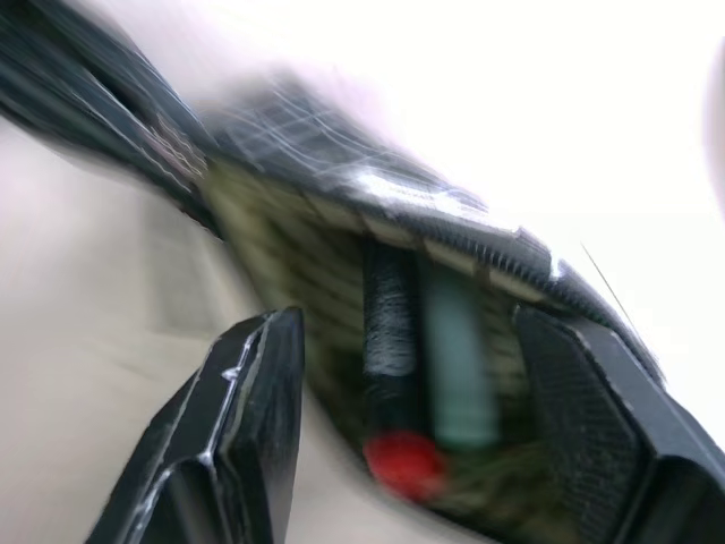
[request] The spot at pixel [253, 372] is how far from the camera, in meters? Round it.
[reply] The spot at pixel [253, 372] sits about 0.07 m away.
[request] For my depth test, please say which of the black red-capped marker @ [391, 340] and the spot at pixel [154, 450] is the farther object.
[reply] The black red-capped marker @ [391, 340] is further away.
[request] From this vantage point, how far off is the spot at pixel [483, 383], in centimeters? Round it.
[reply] 11 cm, roughly.
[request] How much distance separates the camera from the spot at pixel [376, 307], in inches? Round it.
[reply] About 4 in from the camera.
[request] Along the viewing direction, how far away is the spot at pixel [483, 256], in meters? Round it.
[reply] It's roughly 0.09 m from the lens.
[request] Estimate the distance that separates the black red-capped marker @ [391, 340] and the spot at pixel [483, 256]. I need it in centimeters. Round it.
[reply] The distance is about 3 cm.
